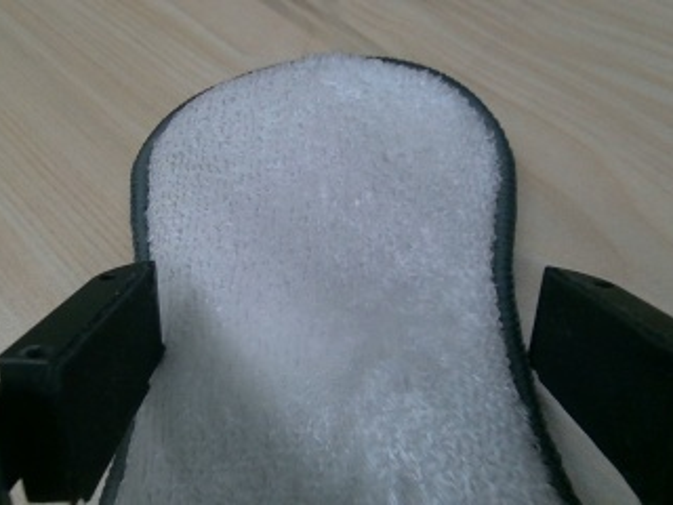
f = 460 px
Query: For this photo, is the surface at (x=329, y=461) or the surface at (x=619, y=36) closer to the camera?
Result: The surface at (x=329, y=461)
Query: how far is the surface at (x=390, y=259) from the surface at (x=137, y=470) in real life
Result: 6.6 cm
Query: In this picture, how far from the camera is the surface at (x=7, y=28)?
Result: 15.8 cm
Query: Which is farther from the spot the photo was taken from, the surface at (x=562, y=224) or the surface at (x=137, y=470)?
Result: The surface at (x=562, y=224)
